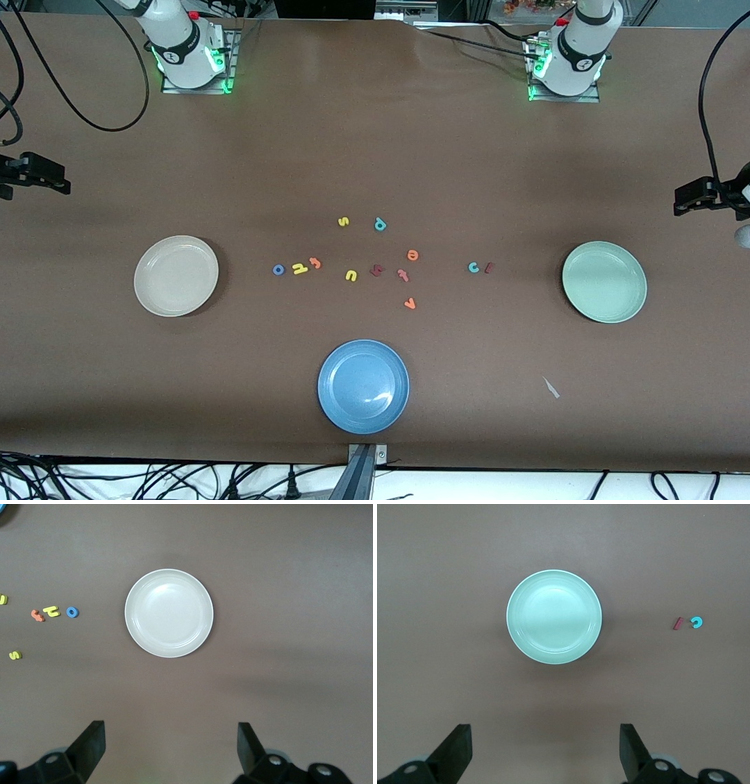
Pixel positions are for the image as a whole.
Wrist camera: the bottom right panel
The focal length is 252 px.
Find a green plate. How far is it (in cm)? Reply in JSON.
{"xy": [554, 616], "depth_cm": 53.9}
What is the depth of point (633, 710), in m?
0.584
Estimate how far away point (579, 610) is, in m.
0.534
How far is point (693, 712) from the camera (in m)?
0.580
